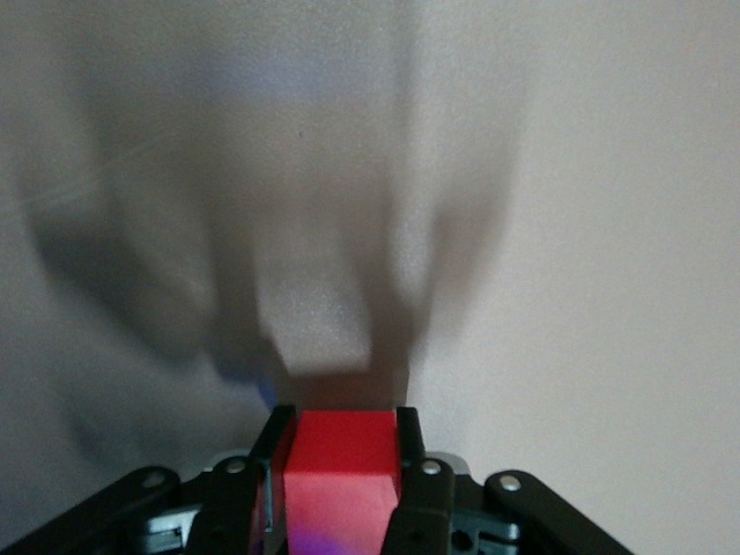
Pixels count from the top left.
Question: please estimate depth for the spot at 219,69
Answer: around 0.121m

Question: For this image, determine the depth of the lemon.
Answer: not visible

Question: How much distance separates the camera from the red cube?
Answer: around 0.130m

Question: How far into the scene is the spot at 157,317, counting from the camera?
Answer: around 0.151m

